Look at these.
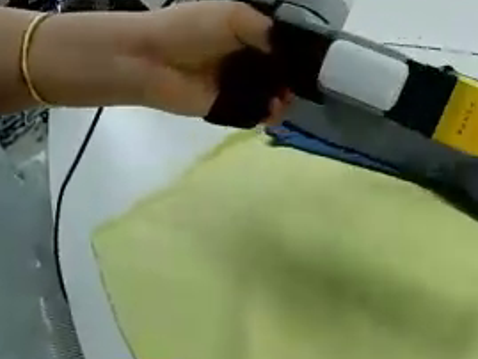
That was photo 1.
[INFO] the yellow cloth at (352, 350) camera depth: 0.17 metres.
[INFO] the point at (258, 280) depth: 0.24 metres.
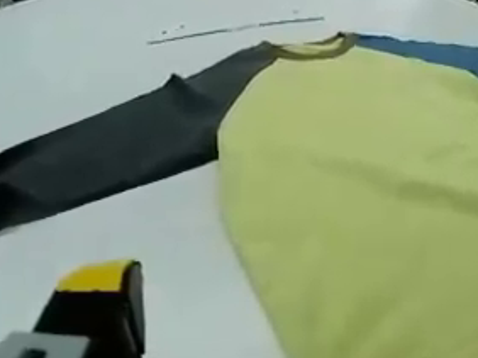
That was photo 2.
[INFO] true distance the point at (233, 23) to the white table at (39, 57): 0.34 metres.
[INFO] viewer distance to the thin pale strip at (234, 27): 0.52 metres.
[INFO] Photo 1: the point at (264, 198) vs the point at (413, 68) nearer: The point at (413, 68).
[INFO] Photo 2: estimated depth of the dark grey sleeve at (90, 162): 0.31 metres.
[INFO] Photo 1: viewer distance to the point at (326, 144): 0.34 metres.
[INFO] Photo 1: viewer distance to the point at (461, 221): 0.20 metres.
